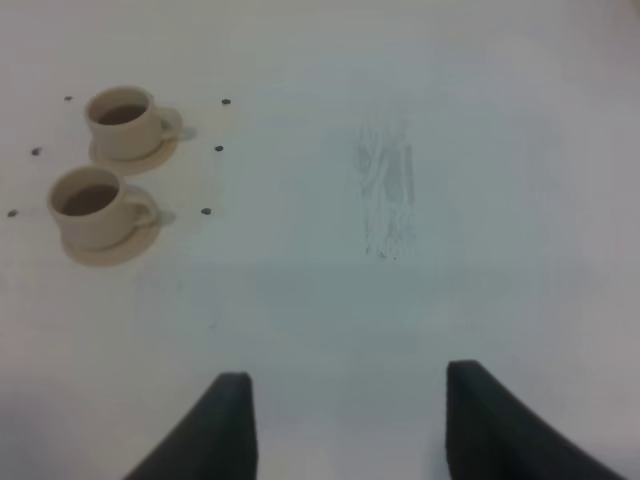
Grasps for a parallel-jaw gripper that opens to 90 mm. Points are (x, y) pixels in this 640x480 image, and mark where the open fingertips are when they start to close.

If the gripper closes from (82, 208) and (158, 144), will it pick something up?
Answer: No

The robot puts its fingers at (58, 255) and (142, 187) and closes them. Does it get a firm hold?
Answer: Yes

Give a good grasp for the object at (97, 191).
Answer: [[50, 244], [157, 197]]

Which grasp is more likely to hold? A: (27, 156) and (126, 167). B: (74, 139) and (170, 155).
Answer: B

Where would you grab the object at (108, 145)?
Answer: [[90, 153], [185, 111]]

